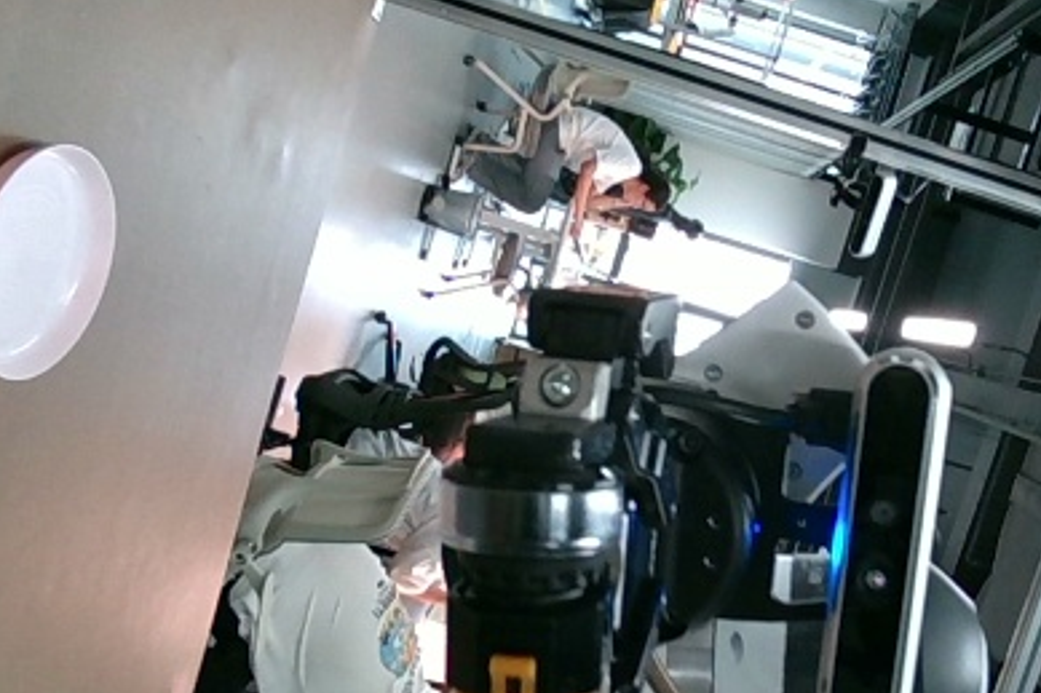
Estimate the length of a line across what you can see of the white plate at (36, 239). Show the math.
Real size: about 17.5 cm
Opposite edges: (2, 374), (60, 146)
Size in pixels = sqrt((60 - 2)^2 + (374 - 146)^2) = 235 px
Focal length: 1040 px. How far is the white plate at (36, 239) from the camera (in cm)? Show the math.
Depth = focal length * real size / size in pixels = 1040 * 17.5 / 235 = 77.4 cm
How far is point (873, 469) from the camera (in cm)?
25.1
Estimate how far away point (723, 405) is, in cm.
26.6
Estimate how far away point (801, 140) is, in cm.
141.1
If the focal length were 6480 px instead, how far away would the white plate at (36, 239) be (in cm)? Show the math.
Depth = focal length * real size / size in pixels = 6480 * 17.5 / 235 = 482.6 cm
